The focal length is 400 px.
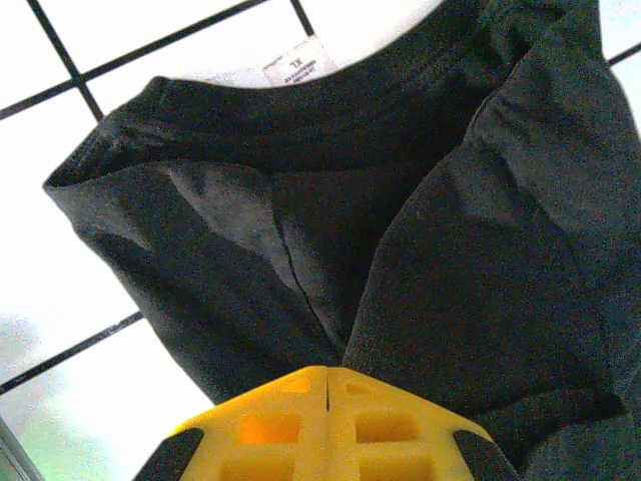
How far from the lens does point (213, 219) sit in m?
0.17

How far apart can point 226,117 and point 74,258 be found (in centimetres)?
9.0

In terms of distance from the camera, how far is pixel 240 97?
174mm

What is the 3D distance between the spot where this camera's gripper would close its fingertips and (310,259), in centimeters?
8.2

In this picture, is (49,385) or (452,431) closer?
(452,431)

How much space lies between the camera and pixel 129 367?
0.579 ft

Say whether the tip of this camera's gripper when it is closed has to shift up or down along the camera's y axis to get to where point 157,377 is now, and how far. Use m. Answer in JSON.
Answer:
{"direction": "down", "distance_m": 0.027}

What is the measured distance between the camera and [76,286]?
171 millimetres

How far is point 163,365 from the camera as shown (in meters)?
0.18

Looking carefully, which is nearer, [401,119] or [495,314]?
[495,314]

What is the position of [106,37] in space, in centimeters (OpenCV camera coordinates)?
(-9.0, -8.7, 16.6)

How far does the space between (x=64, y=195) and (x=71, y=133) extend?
0.03 metres

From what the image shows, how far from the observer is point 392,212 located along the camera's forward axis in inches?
7.22

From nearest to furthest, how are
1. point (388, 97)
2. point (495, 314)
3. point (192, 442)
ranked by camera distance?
point (192, 442)
point (495, 314)
point (388, 97)

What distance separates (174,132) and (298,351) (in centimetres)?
11.0

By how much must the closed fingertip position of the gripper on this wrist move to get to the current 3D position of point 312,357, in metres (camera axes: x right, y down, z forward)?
(-0.004, 0.018, 0.087)

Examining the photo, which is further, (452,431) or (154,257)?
(154,257)

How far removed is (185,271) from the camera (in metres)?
0.17

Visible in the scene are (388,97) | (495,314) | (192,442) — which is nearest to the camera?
(192,442)

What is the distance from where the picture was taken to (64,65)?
0.16 m

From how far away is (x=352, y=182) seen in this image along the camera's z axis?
0.586 ft

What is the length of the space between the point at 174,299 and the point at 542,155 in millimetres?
171

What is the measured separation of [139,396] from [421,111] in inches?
7.33

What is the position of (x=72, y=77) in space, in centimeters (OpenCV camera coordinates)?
(-10.3, -6.9, 16.5)

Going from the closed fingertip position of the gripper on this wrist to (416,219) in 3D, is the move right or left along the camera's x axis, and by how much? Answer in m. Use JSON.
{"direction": "right", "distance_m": 0.039}

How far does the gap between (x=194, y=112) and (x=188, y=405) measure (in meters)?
0.13

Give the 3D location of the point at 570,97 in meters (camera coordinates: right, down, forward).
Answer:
(0.114, -0.066, 0.177)
